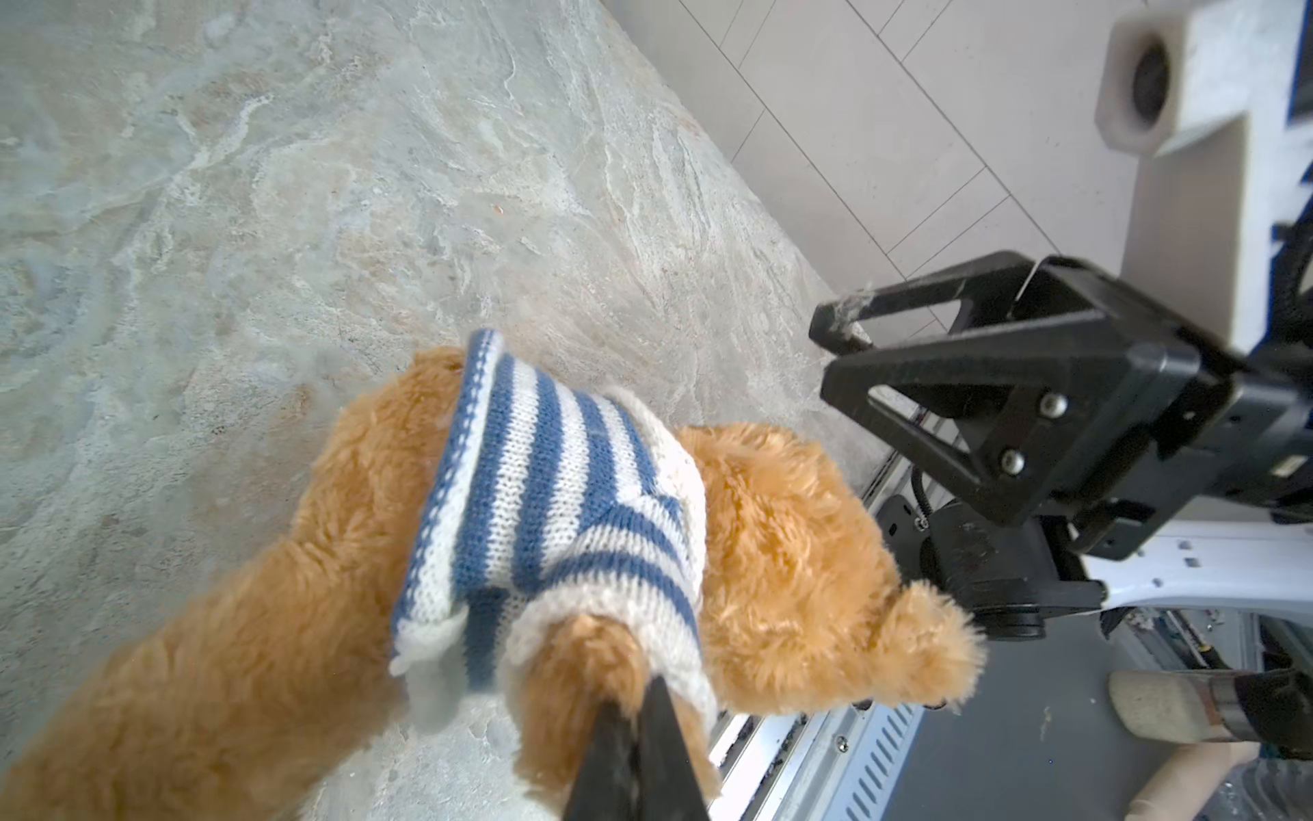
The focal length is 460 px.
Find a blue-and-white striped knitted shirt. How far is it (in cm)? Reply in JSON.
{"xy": [563, 525], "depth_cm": 10.8}
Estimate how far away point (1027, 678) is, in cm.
45.6
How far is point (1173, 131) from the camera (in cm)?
11.6
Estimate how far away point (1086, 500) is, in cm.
14.4
